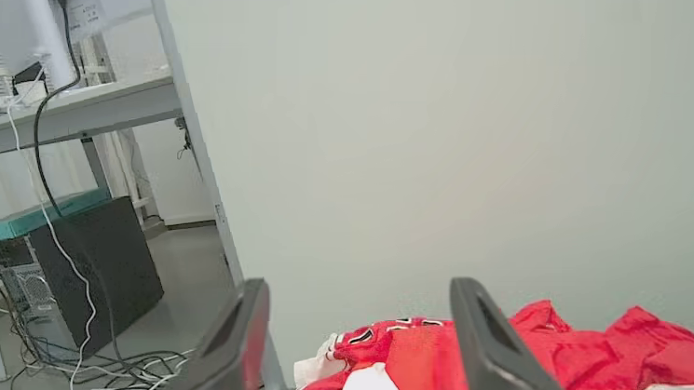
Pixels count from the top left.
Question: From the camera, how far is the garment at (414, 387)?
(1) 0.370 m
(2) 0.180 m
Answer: (1) 0.370 m

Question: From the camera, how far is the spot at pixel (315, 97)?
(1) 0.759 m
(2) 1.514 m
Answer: (1) 0.759 m

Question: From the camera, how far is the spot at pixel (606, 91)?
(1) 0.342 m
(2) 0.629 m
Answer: (2) 0.629 m

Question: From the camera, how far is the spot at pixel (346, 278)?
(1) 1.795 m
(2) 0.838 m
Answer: (2) 0.838 m

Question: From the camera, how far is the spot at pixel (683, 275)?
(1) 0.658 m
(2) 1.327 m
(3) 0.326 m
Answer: (1) 0.658 m

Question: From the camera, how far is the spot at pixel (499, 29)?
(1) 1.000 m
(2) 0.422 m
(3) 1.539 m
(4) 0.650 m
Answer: (4) 0.650 m

